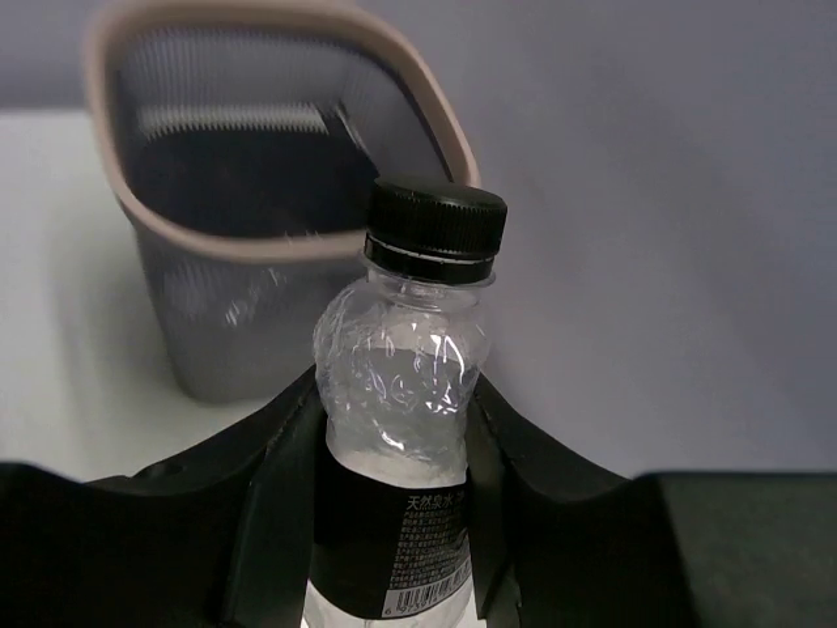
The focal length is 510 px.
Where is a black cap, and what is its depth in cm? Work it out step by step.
Location: (434, 232)
Opposite edges: (367, 222), (499, 240)
Size in the image = sqrt((499 - 367)^2 + (240 - 222)^2) = 133 px
Physical size: about 2.9 cm
Distance = focal length * physical size / size in the image = 510 * 2.9 / 133 = 11.1 cm
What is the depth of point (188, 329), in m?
0.369
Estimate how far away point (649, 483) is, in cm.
4.0
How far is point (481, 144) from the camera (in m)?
0.614
